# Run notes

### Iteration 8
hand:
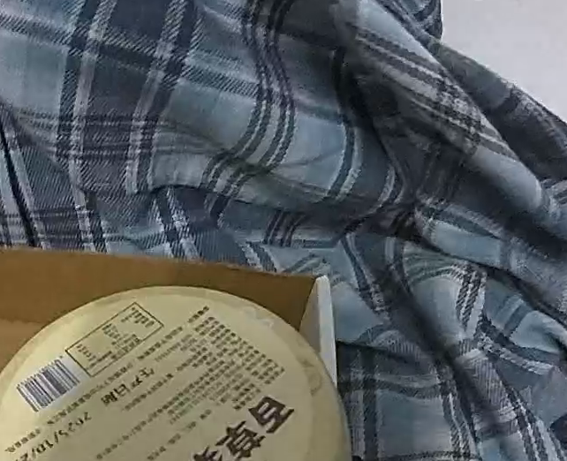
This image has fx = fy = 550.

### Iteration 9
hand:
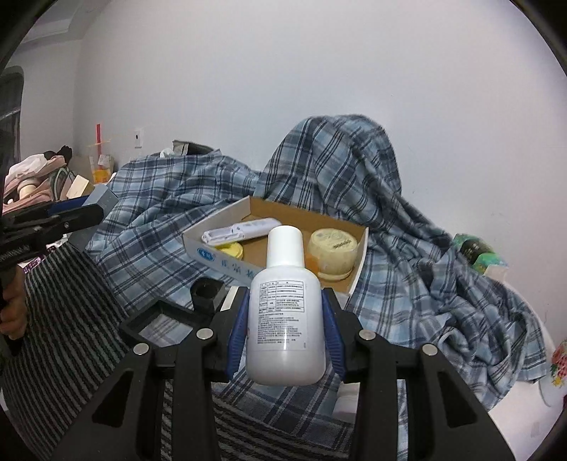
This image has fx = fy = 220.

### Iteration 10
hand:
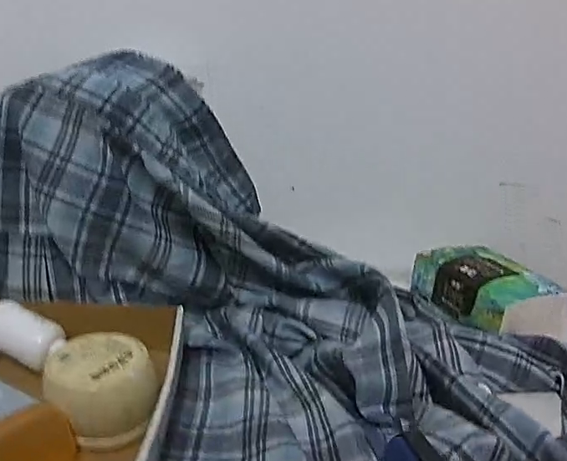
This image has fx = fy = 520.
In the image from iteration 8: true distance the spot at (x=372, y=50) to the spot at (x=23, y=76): 11 centimeters
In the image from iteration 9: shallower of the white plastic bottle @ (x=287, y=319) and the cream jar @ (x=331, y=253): the white plastic bottle
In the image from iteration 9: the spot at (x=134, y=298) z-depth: 22 centimeters
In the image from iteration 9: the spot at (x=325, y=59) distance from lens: 40 centimeters
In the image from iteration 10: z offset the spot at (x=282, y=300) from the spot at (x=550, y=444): 16 centimeters
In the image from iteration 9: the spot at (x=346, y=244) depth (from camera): 29 centimeters
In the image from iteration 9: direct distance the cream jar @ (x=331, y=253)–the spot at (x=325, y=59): 48 centimeters
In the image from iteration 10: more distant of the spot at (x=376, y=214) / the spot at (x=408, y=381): the spot at (x=376, y=214)
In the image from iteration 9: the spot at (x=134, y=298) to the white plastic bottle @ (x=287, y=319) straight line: 23 centimeters
